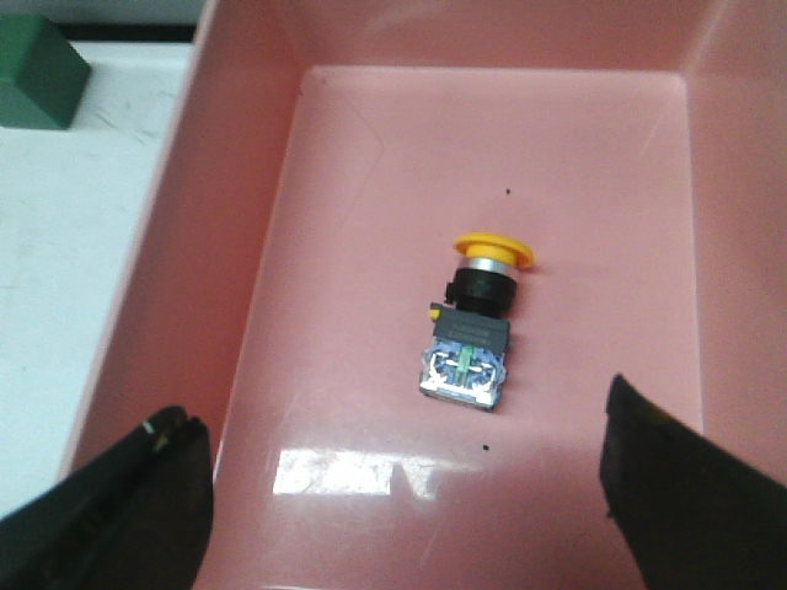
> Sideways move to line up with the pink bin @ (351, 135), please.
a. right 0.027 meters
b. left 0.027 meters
b
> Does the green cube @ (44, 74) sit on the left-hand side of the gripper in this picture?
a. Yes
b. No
a
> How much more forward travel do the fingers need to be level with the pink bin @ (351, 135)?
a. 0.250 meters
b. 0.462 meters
a
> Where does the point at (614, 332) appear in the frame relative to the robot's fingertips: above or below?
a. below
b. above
b
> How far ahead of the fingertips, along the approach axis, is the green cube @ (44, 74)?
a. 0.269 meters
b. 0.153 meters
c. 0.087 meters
a
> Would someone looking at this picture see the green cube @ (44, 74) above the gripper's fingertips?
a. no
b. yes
b
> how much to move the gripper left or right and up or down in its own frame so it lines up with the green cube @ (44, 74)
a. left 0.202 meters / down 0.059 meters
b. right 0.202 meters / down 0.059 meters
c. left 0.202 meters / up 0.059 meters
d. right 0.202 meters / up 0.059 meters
c
